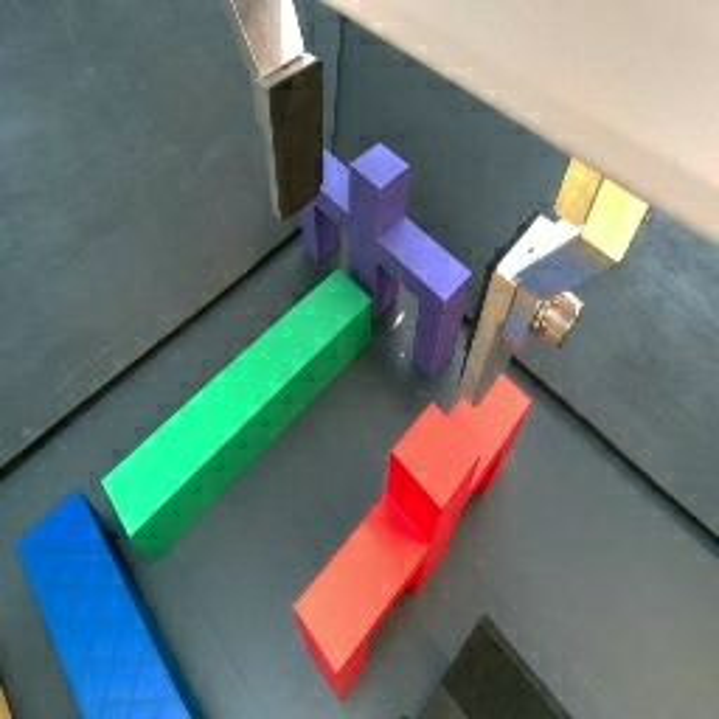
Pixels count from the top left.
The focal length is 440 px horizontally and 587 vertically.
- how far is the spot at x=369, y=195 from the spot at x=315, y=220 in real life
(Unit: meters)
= 0.082
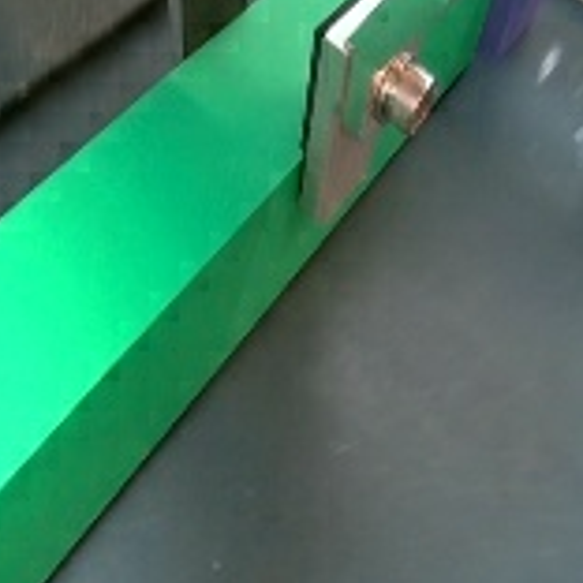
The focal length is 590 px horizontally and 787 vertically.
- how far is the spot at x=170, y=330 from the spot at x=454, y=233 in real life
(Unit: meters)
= 0.092
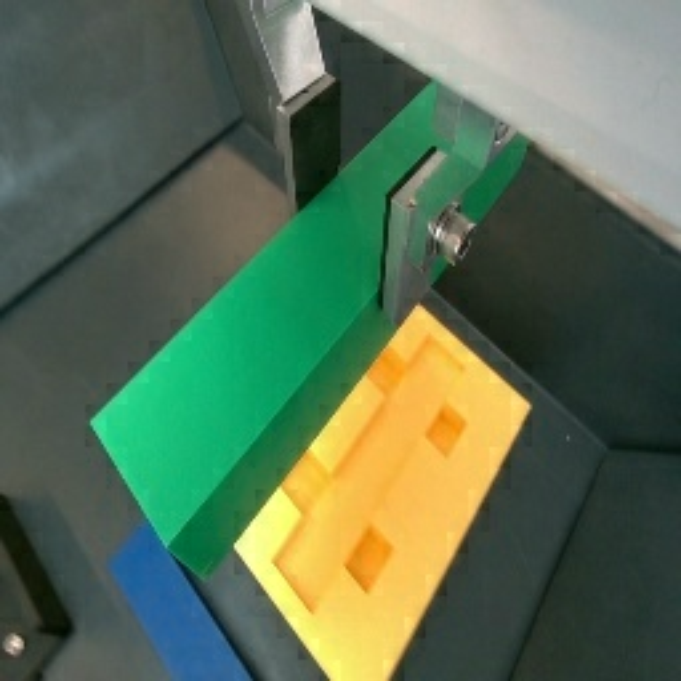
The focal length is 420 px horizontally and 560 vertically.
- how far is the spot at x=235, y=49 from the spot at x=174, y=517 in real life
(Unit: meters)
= 0.513
